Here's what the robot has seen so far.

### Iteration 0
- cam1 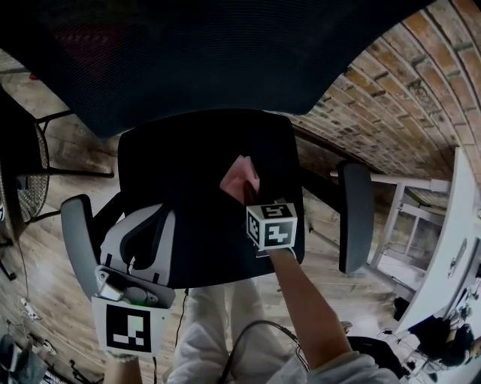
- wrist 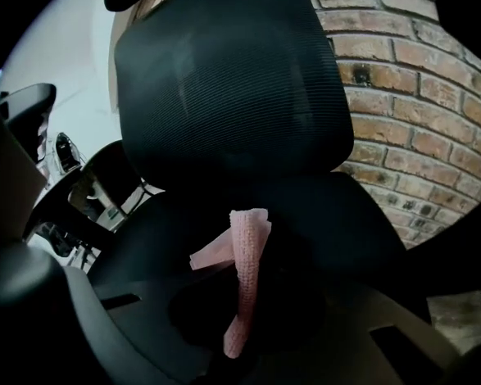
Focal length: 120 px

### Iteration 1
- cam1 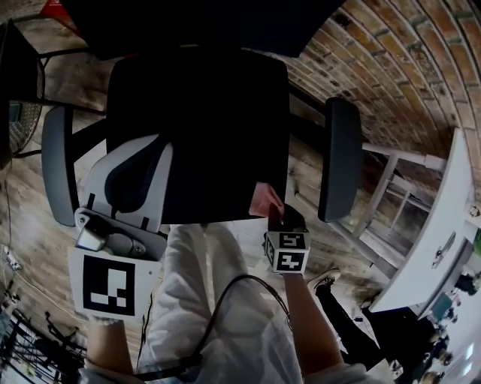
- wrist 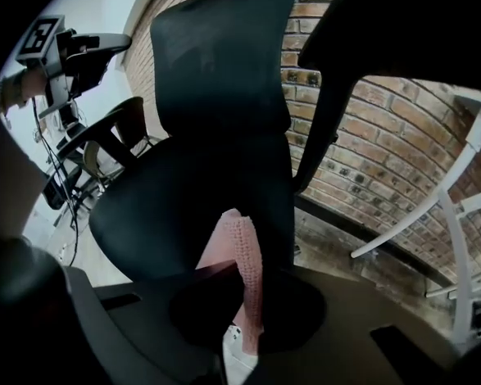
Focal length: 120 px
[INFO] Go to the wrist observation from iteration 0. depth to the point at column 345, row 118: 0.119m.
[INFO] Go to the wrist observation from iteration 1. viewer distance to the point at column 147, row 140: 0.720m.
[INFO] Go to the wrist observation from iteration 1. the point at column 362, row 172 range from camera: 0.324m.
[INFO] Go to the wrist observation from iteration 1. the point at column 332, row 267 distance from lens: 0.428m.
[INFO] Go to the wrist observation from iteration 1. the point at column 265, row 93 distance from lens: 0.276m.
